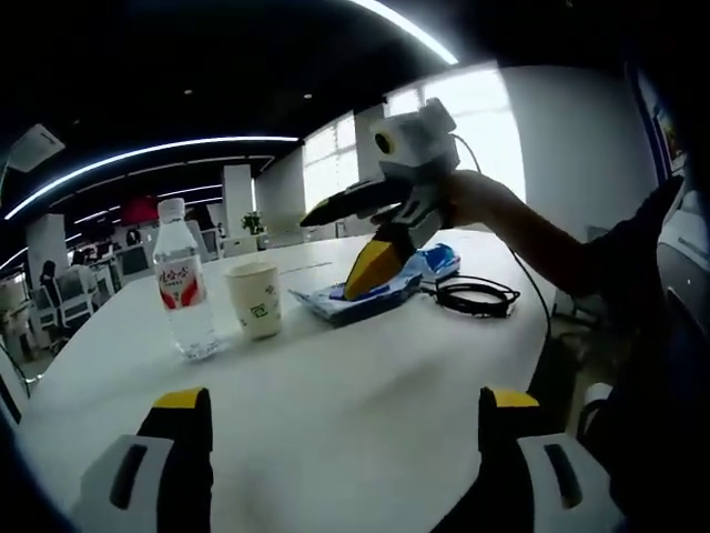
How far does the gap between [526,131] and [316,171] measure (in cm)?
382.4

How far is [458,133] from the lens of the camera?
2.077 metres

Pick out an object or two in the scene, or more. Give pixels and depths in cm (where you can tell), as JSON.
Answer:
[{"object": "white counter", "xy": [366, 390], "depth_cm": 17.8}, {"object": "water bottle", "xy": [184, 294]}, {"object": "paper cup", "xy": [256, 300], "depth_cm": 24.7}, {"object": "blue packet", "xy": [368, 298]}, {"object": "black cable", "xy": [477, 297]}]

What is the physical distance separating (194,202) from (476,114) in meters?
6.285

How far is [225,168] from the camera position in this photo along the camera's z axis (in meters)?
4.795

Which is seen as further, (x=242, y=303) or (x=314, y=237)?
(x=314, y=237)

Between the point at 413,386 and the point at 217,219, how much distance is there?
6.505 meters

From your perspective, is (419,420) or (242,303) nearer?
(419,420)

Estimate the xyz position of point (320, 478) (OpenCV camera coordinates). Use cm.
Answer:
(-1.8, 11.2, 9.9)

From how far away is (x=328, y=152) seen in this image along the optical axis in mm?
3903

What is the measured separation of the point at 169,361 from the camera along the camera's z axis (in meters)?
0.204

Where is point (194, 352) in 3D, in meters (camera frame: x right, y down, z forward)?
(-0.175, 0.078, 0.211)

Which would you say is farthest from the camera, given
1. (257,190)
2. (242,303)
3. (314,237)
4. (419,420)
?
(257,190)

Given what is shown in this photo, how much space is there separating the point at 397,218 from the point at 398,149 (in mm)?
67

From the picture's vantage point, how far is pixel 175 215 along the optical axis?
0.608ft

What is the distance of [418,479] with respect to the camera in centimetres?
9.4

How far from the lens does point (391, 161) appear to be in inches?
8.23

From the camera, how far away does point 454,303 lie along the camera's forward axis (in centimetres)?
30.8
